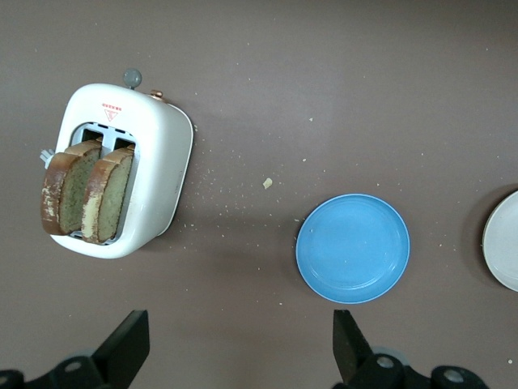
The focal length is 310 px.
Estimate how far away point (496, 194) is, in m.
0.547
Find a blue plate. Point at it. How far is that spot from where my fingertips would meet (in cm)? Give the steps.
Where the fingertips would meet: at (242, 316), depth ≈ 16.4 cm
Blue plate: at (353, 242), depth ≈ 55.8 cm
Ahead = object depth - fingertip depth = 55.8 - 16.4 = 39.4 cm
Right of the fingertips ≈ 17.3 cm
Down from the fingertips ≈ 1.7 cm
Total distance = sqrt(ahead^2 + right^2 + down^2) = sqrt(39.4^2 + 17.3^2 + 1.7^2) = 43.1 cm
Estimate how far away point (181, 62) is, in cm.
52.3
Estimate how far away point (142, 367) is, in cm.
60.2
